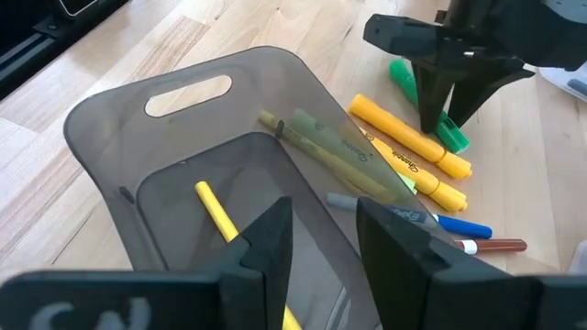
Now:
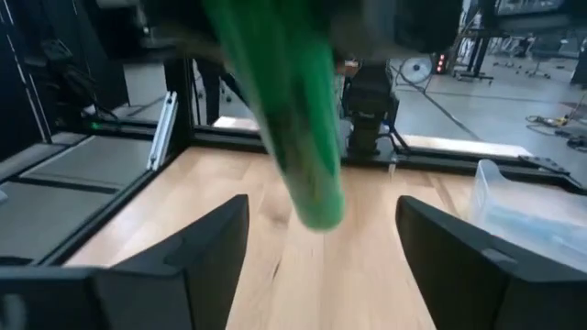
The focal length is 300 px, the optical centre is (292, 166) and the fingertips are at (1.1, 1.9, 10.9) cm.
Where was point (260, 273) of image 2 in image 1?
[334, 29]
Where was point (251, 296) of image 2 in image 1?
[323, 44]
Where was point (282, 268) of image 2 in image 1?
[353, 33]
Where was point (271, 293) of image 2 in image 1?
[342, 47]
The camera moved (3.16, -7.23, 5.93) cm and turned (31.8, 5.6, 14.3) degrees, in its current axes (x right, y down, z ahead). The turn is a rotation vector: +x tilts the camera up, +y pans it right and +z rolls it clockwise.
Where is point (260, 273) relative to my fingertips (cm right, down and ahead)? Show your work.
Match in image 1: (334, 29)
Lens distortion: small
Without the rotation = (334, 29) rotated by (-31.8, -5.6, -14.3) degrees = (290, 201)
Parallax in y = 201 - 273 = -72 px
Pixels from centre = 201 - 166 = 35 px
Depth = (focal length * move down - pixels from centre * move ahead) / parallax = (300 * (-7.23) - 35 * 5.93) / (-72) = (-2169 - 207.55) / (-72) = -2376.55 / (-72) = 33.0 cm
Right of the camera = (x - centre x) * depth / focal length = (260 - 292) * 33.0 / 300 = -3.5 cm
Down from the camera = (y - centre y) * depth / focal length = (273 - 166) * 33.0 / 300 = 11.8 cm
Offset = (right, down, depth) - fingertips = (-3.5, 11.8, 33.0) - (1.1, 1.9, 10.9) = (-4.6, 9.9, 22.1) cm
Between the fingers? no
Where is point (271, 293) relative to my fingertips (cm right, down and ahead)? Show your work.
Match in image 1: (342, 47)
Lens distortion: small
Without the rotation = (342, 47) rotated by (-31.8, -5.6, -14.3) degrees = (301, 214)
Parallax in y = 214 - 293 = -79 px
Pixels from centre = 214 - 166 = 48 px
Depth = (focal length * move down - pixels from centre * move ahead) / parallax = (300 * (-7.23) - 48 * 5.93) / (-79) = (-2169 - 284.64) / (-79) = -2453.64 / (-79) = 31.1 cm
Right of the camera = (x - centre x) * depth / focal length = (271 - 292) * 31.1 / 300 = -2.2 cm
Down from the camera = (y - centre y) * depth / focal length = (293 - 166) * 31.1 / 300 = 13.2 cm
Offset = (right, down, depth) - fingertips = (-2.2, 13.2, 31.1) - (1.1, 1.9, 10.9) = (-3.3, 11.3, 20.2) cm
Between the fingers? no
